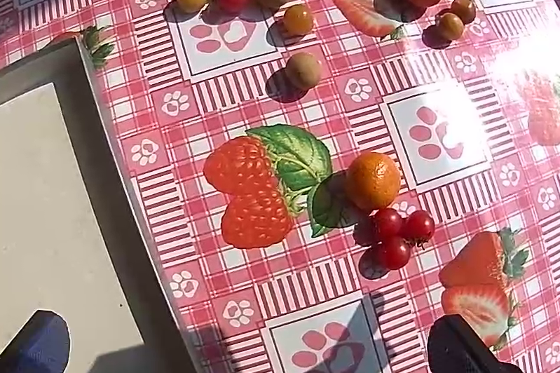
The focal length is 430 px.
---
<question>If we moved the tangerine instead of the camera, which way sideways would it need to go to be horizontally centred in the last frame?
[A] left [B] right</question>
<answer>A</answer>
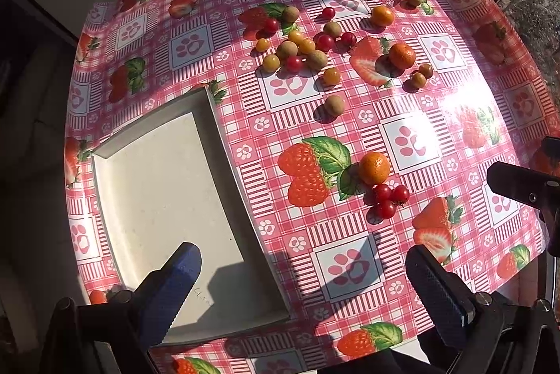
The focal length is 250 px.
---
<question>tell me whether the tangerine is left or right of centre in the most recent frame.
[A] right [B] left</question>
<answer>A</answer>
